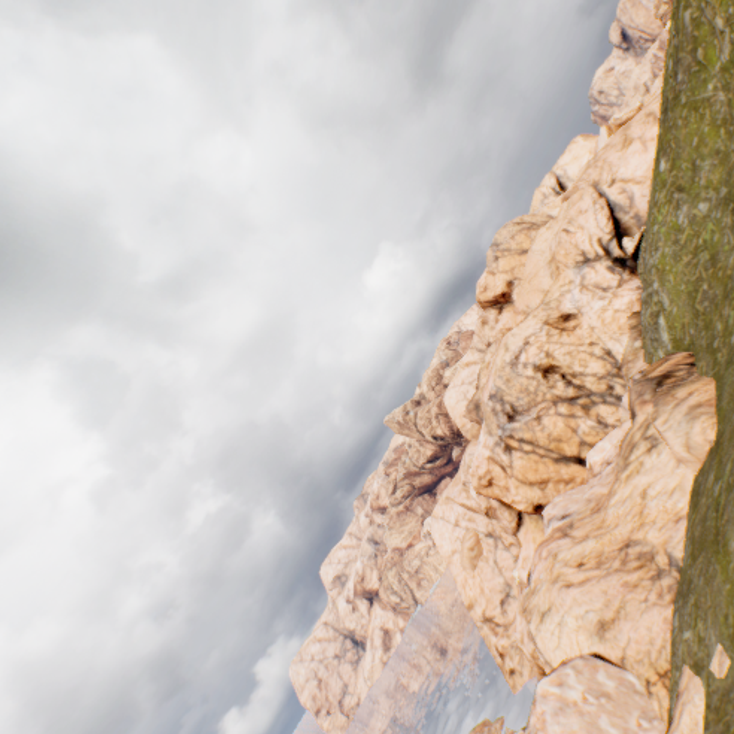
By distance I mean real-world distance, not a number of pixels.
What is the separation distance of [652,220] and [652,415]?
18.5 meters

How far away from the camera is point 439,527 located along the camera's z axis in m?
78.9

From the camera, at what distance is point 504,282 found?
69476mm

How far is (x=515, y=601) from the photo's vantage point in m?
69.6

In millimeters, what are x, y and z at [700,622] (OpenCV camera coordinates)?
(12135, 9096, 17747)

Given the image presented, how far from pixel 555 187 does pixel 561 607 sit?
69611 millimetres

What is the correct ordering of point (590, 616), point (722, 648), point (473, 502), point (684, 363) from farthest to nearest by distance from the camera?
point (473, 502), point (684, 363), point (590, 616), point (722, 648)

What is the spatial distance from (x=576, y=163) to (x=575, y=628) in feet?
240

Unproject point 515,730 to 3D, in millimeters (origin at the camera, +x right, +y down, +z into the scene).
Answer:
(17596, 41526, 58296)

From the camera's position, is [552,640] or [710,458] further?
[552,640]

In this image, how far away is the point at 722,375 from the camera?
952 inches

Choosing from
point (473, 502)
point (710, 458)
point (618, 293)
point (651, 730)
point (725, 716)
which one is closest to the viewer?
point (725, 716)

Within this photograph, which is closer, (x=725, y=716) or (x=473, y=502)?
(x=725, y=716)

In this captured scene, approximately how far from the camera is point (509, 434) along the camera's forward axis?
50323 millimetres

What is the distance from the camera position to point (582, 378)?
1856 inches

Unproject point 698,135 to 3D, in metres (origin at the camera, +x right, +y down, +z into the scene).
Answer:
(22.62, -15.74, 30.64)

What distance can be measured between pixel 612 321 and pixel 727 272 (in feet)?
66.2

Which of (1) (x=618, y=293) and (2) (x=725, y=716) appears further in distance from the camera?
(1) (x=618, y=293)

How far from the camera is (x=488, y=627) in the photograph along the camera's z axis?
70.7 meters

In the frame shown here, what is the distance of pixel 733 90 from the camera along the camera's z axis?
27.2 metres

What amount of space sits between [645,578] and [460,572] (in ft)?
184

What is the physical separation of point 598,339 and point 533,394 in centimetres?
846

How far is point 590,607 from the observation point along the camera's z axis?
24452 millimetres
